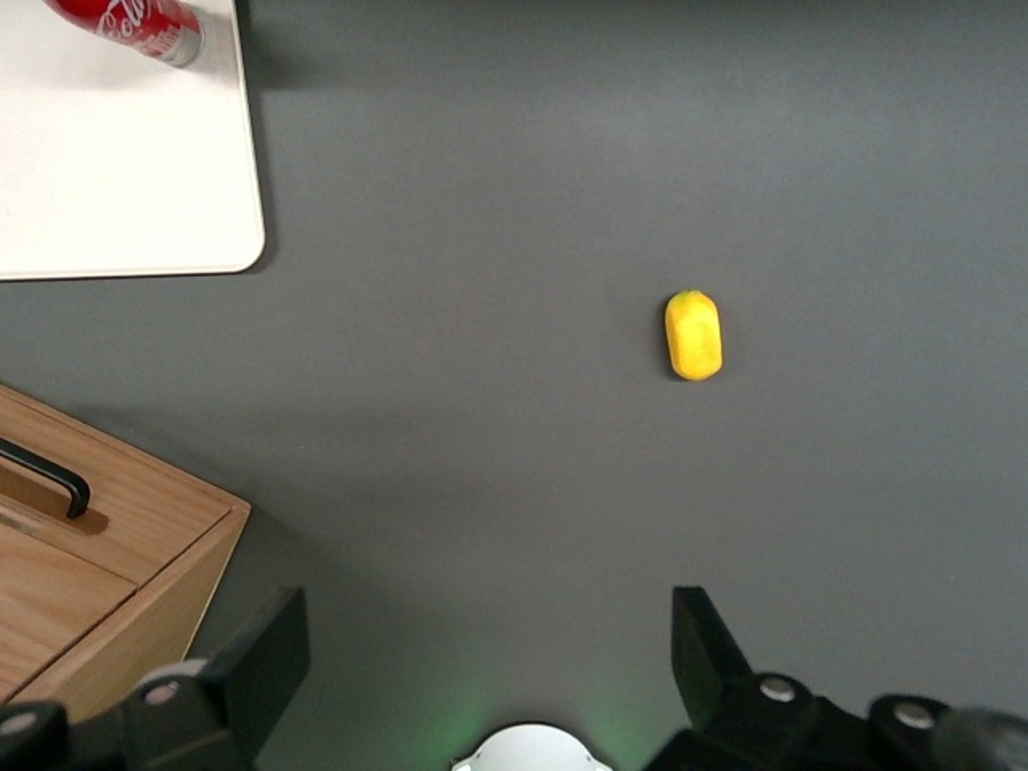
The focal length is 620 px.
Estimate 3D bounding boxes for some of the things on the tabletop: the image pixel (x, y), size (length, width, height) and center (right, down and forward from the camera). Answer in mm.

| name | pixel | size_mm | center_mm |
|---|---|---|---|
| yellow block | [691, 318] | [79, 43, 48] | [160, -47, 561] |

